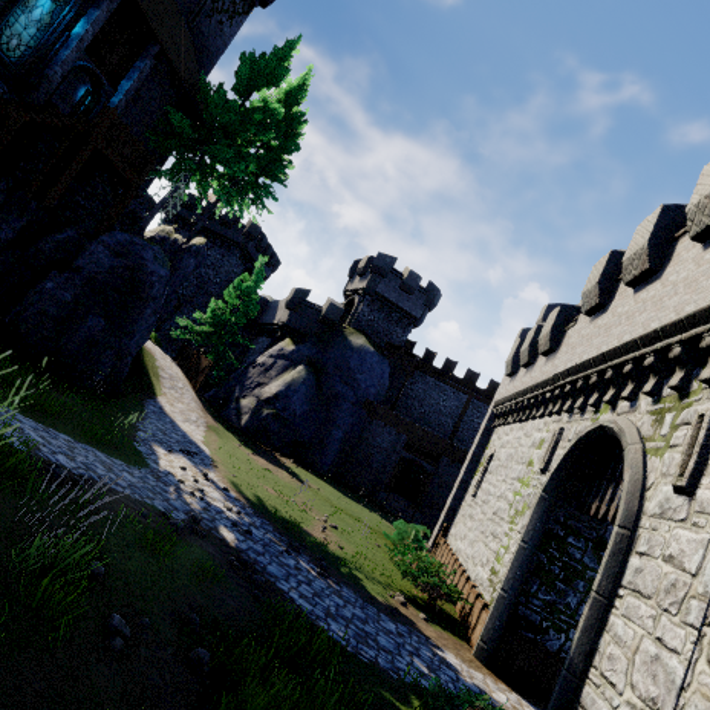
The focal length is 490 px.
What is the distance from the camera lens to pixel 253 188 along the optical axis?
27273mm

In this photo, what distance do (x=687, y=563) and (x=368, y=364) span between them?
29502mm

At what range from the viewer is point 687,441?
28.6 feet

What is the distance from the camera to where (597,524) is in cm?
1419

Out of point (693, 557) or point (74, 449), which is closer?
point (693, 557)

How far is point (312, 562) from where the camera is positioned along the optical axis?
1386cm

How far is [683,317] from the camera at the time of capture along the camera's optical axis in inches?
386

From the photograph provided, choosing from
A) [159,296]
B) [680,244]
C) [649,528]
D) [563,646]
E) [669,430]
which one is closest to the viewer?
[649,528]

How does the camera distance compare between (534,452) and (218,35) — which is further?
(218,35)

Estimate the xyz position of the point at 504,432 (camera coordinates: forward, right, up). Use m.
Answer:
(24.13, 6.91, -3.50)

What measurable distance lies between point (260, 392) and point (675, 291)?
27.3 m

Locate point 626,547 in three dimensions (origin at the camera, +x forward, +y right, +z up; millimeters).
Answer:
(9253, 4669, -3268)

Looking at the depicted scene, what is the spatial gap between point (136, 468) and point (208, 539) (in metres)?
3.23

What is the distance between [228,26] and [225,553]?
2965cm

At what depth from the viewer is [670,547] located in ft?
26.9

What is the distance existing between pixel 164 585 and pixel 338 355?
29977mm

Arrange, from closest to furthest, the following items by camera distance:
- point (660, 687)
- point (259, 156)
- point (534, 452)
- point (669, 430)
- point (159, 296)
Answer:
point (660, 687)
point (669, 430)
point (534, 452)
point (159, 296)
point (259, 156)

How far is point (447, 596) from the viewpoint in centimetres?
1567

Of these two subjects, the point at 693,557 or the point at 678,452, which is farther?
the point at 678,452

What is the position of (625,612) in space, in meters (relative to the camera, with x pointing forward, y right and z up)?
(8.63, 4.27, -4.05)

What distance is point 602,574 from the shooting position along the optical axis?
368 inches

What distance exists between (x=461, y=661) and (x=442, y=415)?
97.5 feet

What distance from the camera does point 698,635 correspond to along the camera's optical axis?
6928 mm
